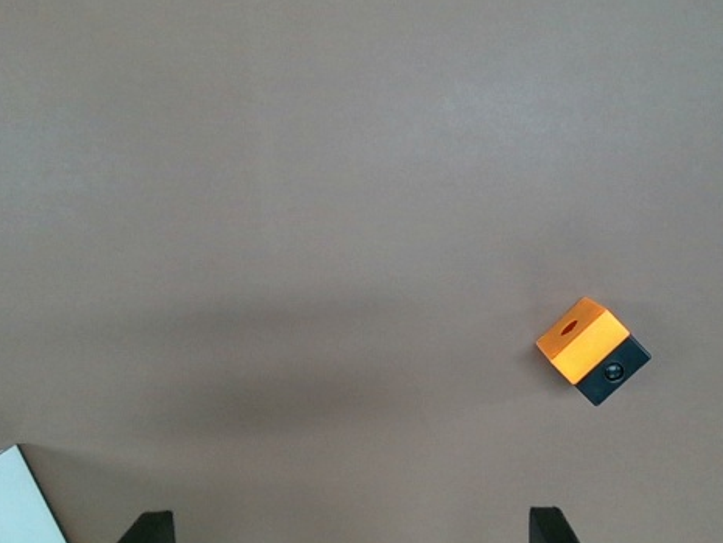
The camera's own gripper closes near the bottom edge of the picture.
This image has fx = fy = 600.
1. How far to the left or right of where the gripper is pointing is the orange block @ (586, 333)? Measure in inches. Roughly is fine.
Approximately 8 in to the right.
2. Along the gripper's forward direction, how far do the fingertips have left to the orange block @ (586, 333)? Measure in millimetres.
Looks like 388 mm.
